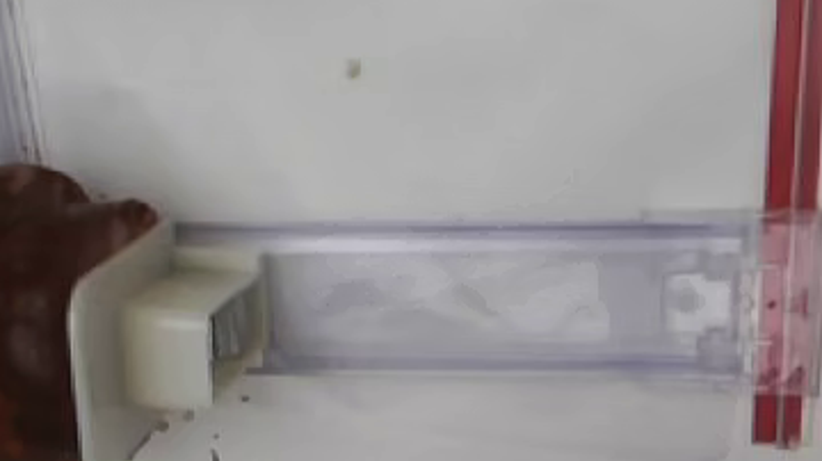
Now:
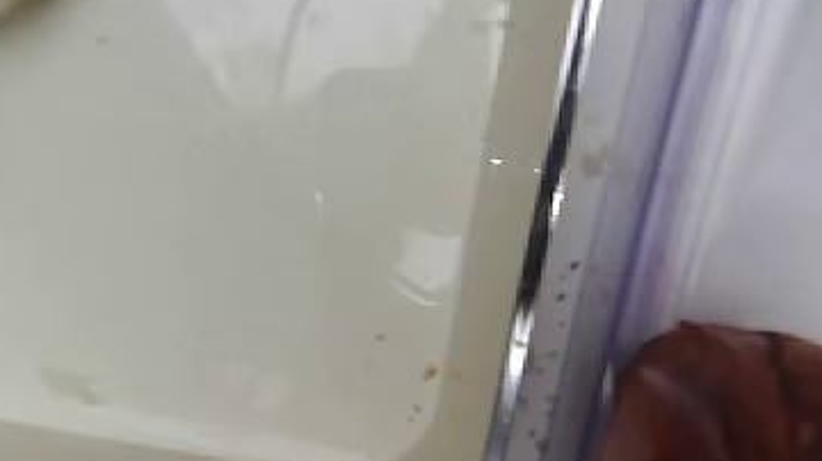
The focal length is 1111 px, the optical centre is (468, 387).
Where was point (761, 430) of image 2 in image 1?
out of view
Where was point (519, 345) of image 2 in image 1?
out of view
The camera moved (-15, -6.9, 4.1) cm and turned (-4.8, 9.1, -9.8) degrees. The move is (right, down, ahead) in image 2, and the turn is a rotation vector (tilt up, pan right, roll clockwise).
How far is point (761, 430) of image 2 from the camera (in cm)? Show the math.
Same point in image 1: out of view, so can't triangulate
Estimated depth ≈ 13.2 cm
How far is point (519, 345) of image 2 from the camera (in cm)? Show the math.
Same point in image 1: out of view, so can't triangulate
Estimated depth ≈ 15.9 cm
